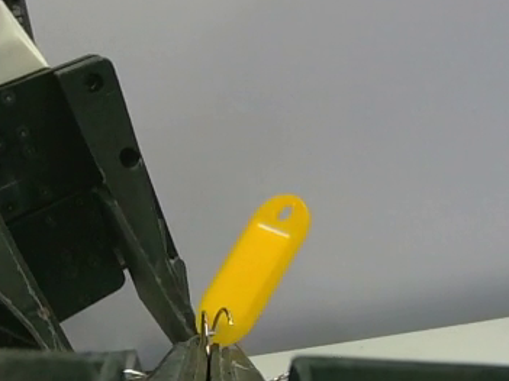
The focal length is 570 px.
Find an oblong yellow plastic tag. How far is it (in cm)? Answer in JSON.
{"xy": [263, 252], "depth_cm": 15.4}
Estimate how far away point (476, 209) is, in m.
0.729
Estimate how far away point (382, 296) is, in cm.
76.1
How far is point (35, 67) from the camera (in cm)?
22.7
